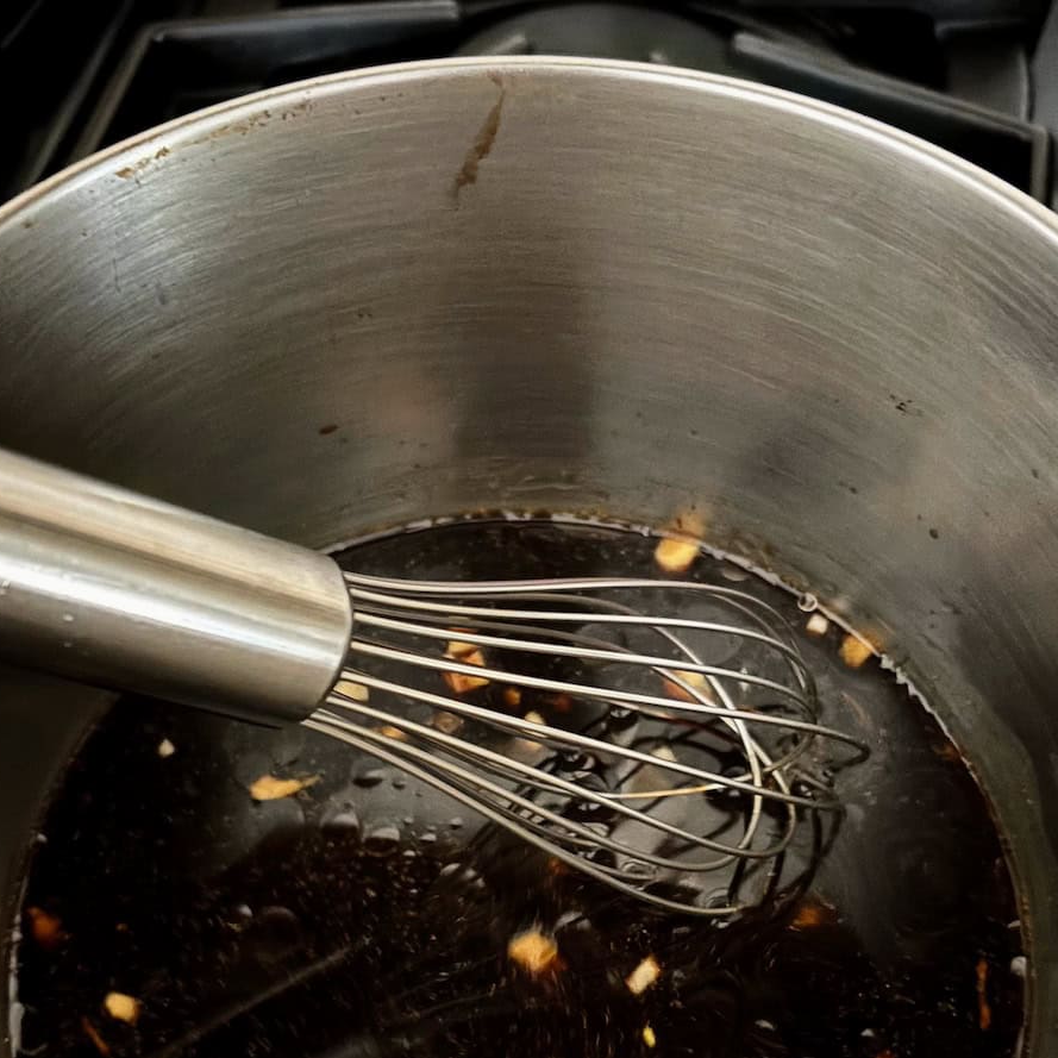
The wire whisk has a depth from the camera of 0.32 m.
The segment joining the surface at (922, 921) and the wire whisk seen at (601, 722) has a length of 0.06 m.
Of the pair the surface at (458, 483) and the surface at (780, 1005), the one farther out is the surface at (458, 483).
